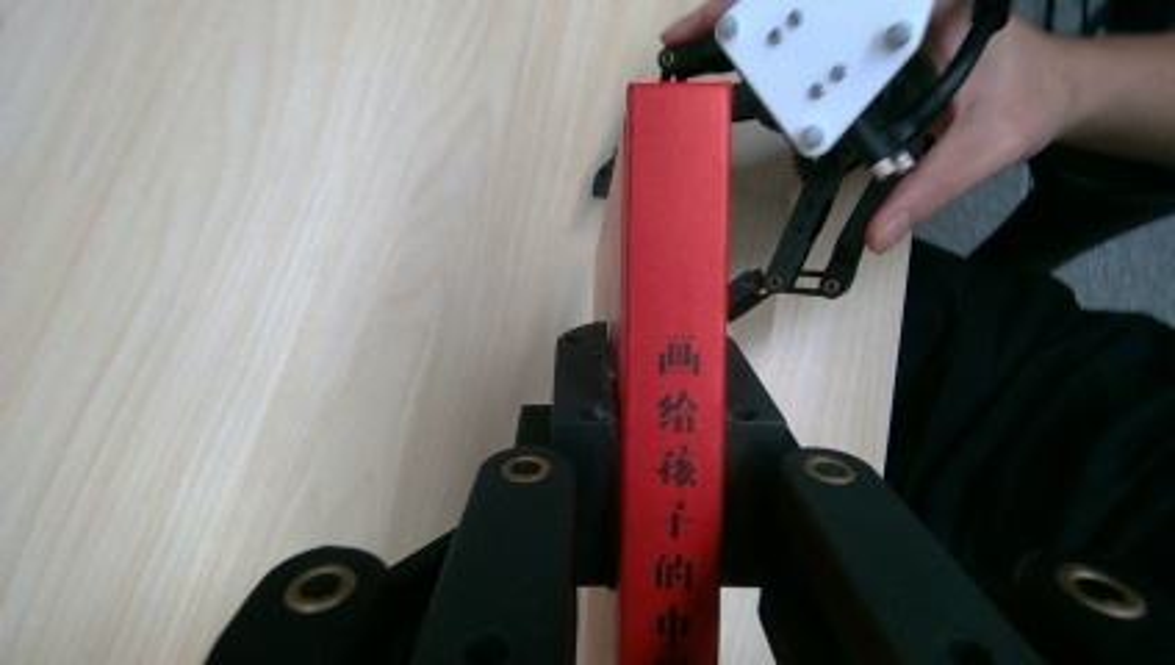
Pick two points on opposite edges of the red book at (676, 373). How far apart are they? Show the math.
Physical size ≈ 1.3 cm
Edges: (619, 372), (725, 374)
Apparent size = √((725 - 619)² + (374 - 372)²) = 106 px
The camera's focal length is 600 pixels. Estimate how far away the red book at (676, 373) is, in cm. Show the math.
Distance = focal length · physical size / apparent size = 600 · 1.3 / 106 = 7.4 cm
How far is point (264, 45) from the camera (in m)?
0.318
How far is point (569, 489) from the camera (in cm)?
7.0
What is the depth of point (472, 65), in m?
0.322
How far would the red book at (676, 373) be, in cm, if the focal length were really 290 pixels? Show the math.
Distance = focal length · physical size / apparent size = 290 · 1.3 / 106 = 3.6 cm
